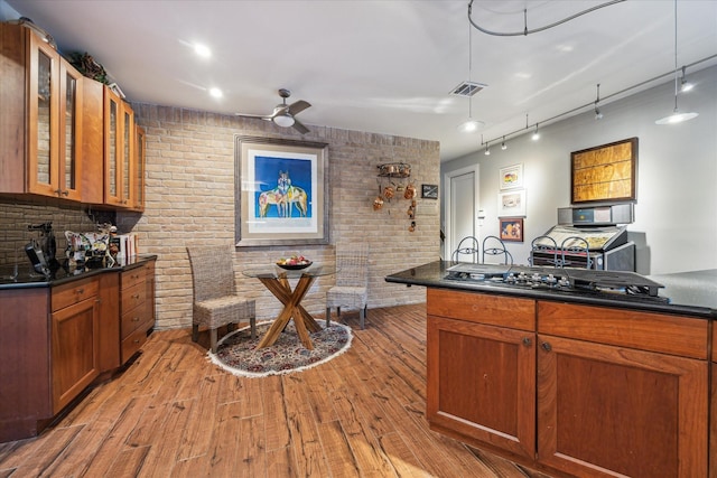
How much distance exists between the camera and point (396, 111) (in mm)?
3564

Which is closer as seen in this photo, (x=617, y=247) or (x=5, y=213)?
(x=5, y=213)

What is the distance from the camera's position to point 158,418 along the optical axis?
1.83 metres

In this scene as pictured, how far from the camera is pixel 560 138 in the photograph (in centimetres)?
399

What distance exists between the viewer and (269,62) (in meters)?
2.50

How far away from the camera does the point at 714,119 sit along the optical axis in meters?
2.60

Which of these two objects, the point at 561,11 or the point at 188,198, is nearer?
the point at 561,11

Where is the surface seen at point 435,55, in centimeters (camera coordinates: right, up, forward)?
(66, 157, 243)

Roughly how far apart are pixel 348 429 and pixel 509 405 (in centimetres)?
93

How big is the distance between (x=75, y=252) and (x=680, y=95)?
5707 millimetres

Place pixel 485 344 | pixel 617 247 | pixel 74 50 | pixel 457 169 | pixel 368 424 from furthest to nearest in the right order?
pixel 457 169
pixel 617 247
pixel 74 50
pixel 368 424
pixel 485 344

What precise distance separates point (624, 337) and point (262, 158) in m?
3.73

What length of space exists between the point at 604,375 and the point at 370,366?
5.58 feet

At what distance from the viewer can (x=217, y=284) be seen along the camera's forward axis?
315 cm

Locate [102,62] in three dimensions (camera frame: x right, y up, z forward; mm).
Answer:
(-2224, 1538, 2463)

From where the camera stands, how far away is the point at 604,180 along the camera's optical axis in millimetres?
3457

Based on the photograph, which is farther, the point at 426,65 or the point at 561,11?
the point at 426,65

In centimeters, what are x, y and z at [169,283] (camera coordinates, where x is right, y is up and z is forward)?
(-223, -53, 336)

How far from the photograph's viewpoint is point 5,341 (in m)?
1.58

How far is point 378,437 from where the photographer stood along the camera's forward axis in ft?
5.46

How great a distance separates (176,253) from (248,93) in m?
2.02

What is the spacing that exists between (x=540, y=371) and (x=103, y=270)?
114 inches

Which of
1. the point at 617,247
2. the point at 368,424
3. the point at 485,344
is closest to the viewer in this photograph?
the point at 485,344
